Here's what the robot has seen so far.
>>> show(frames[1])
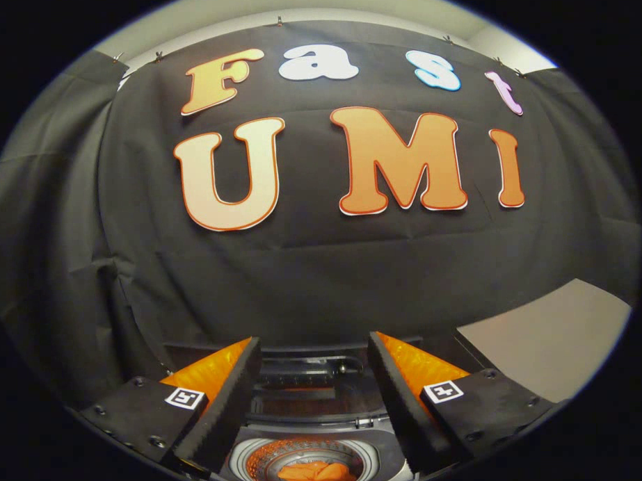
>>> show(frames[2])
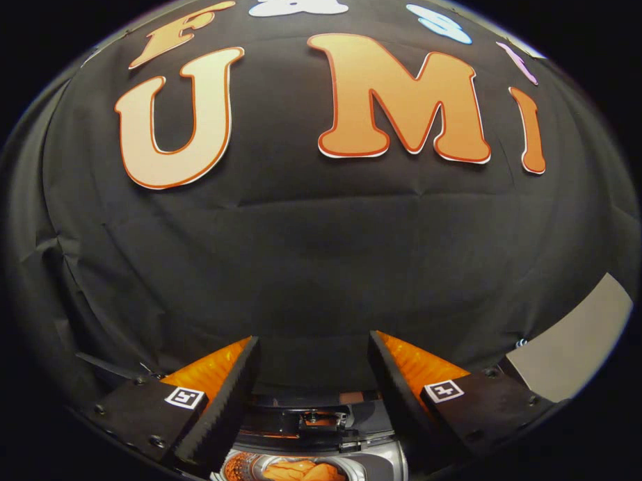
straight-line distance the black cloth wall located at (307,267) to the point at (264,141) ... 0.296 metres
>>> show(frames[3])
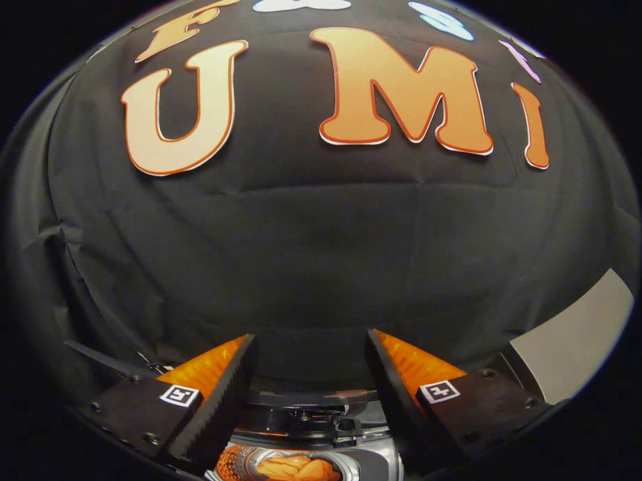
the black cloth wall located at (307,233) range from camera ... 0.444 metres
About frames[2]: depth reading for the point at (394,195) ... 0.415 metres
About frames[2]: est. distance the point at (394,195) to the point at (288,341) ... 0.477 metres
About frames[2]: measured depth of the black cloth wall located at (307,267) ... 0.463 metres
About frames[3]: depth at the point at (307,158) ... 0.388 metres
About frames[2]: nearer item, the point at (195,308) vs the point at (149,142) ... the point at (149,142)
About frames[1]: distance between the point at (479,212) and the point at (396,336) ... 0.523 metres
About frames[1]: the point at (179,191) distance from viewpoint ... 0.588 metres
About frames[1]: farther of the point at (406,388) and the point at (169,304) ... the point at (169,304)
